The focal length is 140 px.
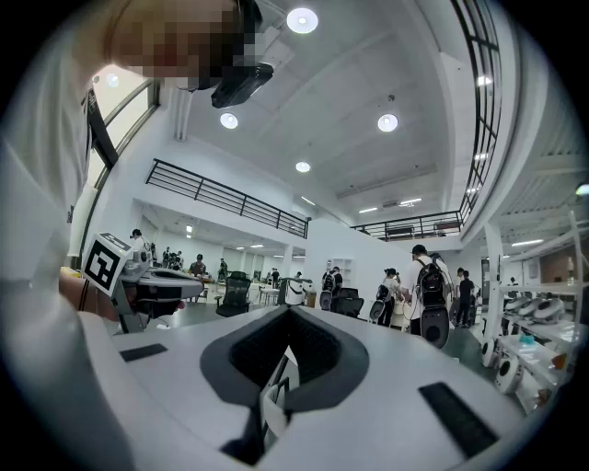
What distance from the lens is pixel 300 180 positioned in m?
6.275

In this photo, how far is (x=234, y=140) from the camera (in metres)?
4.347

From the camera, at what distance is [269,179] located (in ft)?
17.612

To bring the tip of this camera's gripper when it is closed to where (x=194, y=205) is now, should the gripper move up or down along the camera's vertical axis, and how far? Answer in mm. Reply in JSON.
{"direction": "up", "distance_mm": 973}

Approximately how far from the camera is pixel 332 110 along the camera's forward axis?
3.299 metres

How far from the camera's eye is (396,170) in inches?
195.10

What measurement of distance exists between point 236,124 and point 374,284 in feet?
19.908

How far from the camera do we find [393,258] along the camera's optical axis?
11.157 feet

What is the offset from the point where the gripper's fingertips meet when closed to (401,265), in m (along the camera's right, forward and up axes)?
(3.022, 3.093, -0.714)

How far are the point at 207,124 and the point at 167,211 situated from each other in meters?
3.084

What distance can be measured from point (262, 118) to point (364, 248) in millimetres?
5485

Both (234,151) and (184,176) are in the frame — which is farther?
(234,151)

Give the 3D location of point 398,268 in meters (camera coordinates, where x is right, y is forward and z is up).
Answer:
(2.951, 3.233, -0.846)

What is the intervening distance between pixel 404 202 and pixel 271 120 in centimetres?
776.8

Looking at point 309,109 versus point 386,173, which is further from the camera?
point 386,173

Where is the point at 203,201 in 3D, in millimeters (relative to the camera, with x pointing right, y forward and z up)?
(-2658, 3727, 1105)

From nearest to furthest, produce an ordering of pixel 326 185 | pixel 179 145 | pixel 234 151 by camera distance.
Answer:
1. pixel 179 145
2. pixel 234 151
3. pixel 326 185

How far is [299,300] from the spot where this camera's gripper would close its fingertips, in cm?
475.3

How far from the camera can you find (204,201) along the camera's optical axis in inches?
145.72

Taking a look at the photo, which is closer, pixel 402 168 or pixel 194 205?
pixel 194 205

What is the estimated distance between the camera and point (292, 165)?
5.940 m

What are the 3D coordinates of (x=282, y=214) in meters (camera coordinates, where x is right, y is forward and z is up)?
(-0.362, 5.599, 0.925)

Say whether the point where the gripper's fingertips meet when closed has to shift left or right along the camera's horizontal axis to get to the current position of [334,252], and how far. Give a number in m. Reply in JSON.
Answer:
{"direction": "right", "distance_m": 1.510}

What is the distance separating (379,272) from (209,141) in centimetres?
699.6

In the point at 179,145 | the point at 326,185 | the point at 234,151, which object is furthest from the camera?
the point at 326,185

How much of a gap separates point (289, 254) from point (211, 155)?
4635 mm

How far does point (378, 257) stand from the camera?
12.141 feet
